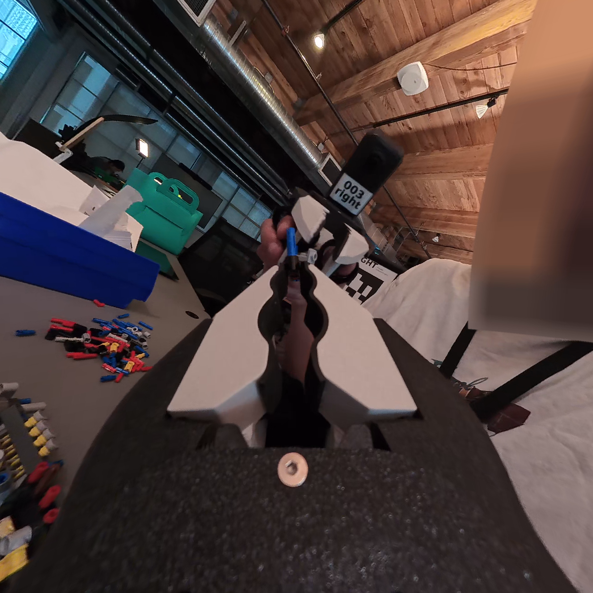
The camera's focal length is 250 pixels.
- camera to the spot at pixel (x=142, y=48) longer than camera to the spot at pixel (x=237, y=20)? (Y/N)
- Y
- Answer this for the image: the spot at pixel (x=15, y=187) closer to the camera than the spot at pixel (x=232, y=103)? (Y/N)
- Y
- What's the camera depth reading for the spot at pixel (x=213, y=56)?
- 286 cm
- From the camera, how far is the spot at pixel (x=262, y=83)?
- 310 cm
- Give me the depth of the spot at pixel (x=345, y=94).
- 295 cm
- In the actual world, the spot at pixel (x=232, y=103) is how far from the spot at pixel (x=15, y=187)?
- 529 cm
